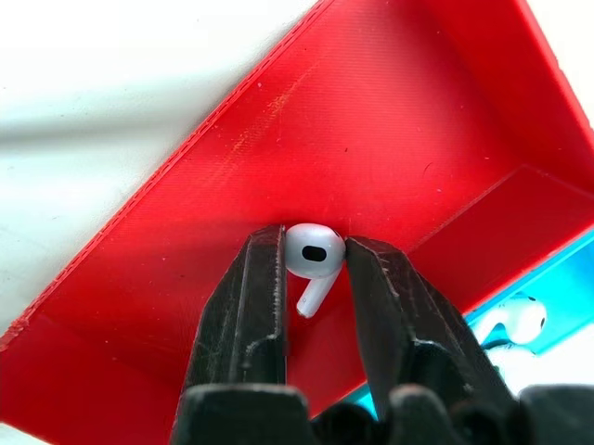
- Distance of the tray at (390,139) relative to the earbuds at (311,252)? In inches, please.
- About 1.4 inches.
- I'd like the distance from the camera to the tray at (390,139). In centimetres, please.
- About 9.7 centimetres.
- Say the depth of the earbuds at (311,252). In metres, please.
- About 0.095 metres.
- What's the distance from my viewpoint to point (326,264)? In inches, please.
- About 3.8 inches.
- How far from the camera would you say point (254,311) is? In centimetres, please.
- About 6.4 centimetres.
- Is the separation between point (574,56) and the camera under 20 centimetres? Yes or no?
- Yes.
